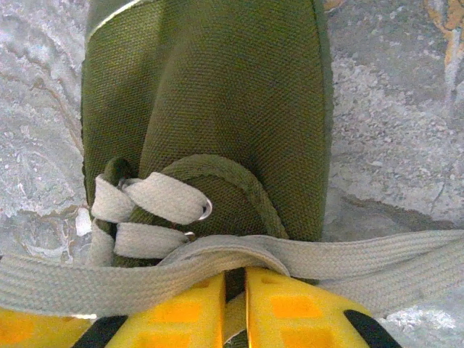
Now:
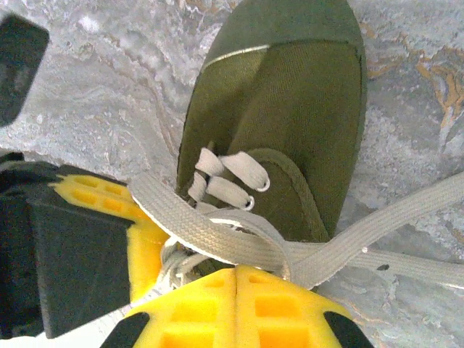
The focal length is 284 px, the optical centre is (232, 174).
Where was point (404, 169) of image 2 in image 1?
[400, 136]
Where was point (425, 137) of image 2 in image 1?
[423, 84]
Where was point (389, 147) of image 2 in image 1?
[374, 108]
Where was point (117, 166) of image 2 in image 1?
[36, 198]
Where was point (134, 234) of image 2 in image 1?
moved
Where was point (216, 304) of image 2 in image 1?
on the gripper
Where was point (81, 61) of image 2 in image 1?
out of view
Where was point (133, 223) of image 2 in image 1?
moved
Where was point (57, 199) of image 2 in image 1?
out of view
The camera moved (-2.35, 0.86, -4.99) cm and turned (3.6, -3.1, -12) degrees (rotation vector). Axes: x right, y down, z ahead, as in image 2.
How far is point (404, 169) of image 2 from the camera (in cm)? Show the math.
In image 1: (400, 136)
Lens distortion: small
Without the rotation = (400, 136) rotated by (-3.6, 3.1, 12) degrees = (423, 191)
Parallax in y = 191 - 169 = 22 px
Pixels from centre = 191 - 174 = 17 px
Depth = (focal length × move down - pixels from centre × move ahead) / parallax = (284 × 0.86 - 17 × (-4.99)) / 22 = (244.24 - (-84.83)) / 22 = 329.07 / 22 = 15.0 cm
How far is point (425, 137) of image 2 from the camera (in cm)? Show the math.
In image 1: (423, 84)
Lens distortion: small
Without the rotation = (423, 84) rotated by (-3.6, 3.1, 12) degrees = (457, 144)
Parallax in x = 457 - 425 = 32 px
Pixels from centre = 457 - 232 = 225 px
Depth = (focal length × move right - pixels from centre × move ahead) / parallax = (284 × (-2.35) - 225 × (-4.99)) / 32 = (-667.4 - (-1122.75)) / 32 = 455.35 / 32 = 14.2 cm
